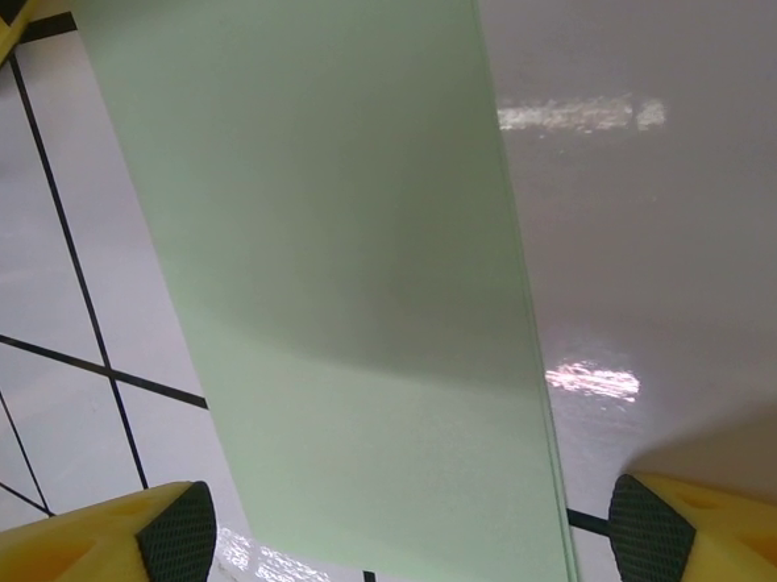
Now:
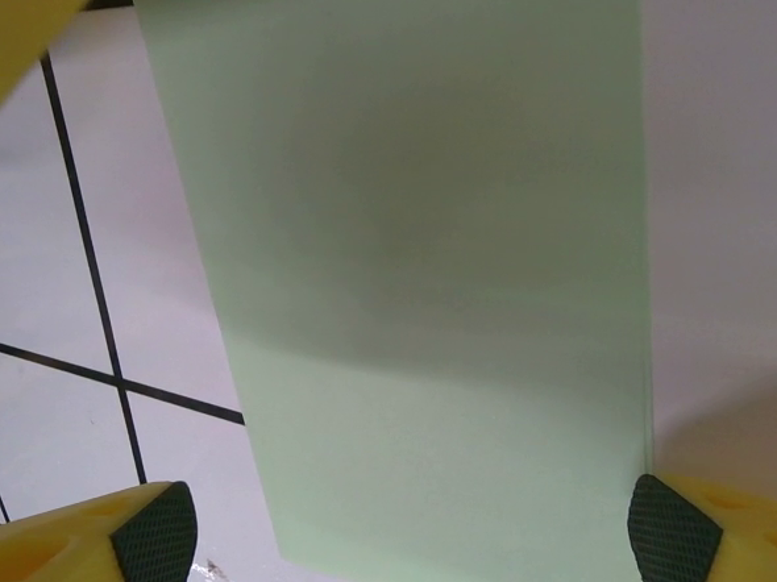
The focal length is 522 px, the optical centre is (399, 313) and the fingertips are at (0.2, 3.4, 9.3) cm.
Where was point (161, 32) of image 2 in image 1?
[100, 51]
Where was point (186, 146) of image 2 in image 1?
[133, 153]
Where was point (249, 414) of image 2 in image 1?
[212, 399]
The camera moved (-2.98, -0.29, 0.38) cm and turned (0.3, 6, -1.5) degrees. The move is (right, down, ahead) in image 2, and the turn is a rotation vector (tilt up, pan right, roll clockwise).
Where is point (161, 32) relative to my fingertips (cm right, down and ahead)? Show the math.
Same point in image 1: (100, 51)
Lens distortion: small
Corrected for the turn = (100, 51) rotated by (-0.3, -6, 1.5) degrees = (31, 28)
Parallax in x = 31 - 161 = -130 px
Pixels from centre = 31 - 399 = -368 px
Depth = (focal length * move right - pixels from centre * move ahead) / parallax = (522 * (-2.98) - (-368) * 0.38) / (-130) = (-1555.56 - (-139.84)) / (-130) = -1415.72 / (-130) = 10.9 cm
Right of the camera = (x - centre x) * depth / focal length = (161 - 399) * 10.9 / 522 = -5.0 cm
Down from the camera = (y - centre y) * depth / focal length = (32 - 313) * 10.9 / 522 = -5.9 cm
Offset = (right, down, depth) - fingertips = (-5.0, -5.9, 10.9) - (0.2, 3.4, 9.3) = (-5.2, -9.3, 1.6) cm
Is that point where the fingertips would close? no
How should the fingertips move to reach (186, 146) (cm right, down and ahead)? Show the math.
Same point in image 1: (133, 153)
Lens distortion: small
Corrected for the turn = (133, 153) rotated by (-0.3, -6, 1.5) degrees = (65, 138)
Parallax in x = 65 - 186 = -121 px
Pixels from centre = 65 - 399 = -334 px
Depth = (focal length * move right - pixels from centre * move ahead) / parallax = (522 * (-2.98) - (-334) * 0.38) / (-121) = (-1555.56 - (-126.92)) / (-121) = -1428.64 / (-121) = 11.8 cm
Right of the camera = (x - centre x) * depth / focal length = (186 - 399) * 11.8 / 522 = -4.8 cm
Down from the camera = (y - centre y) * depth / focal length = (146 - 313) * 11.8 / 522 = -3.8 cm
Offset = (right, down, depth) - fingertips = (-4.8, -3.8, 11.8) - (0.2, 3.4, 9.3) = (-5.0, -7.2, 2.5) cm
Is that point where the fingertips would close? no
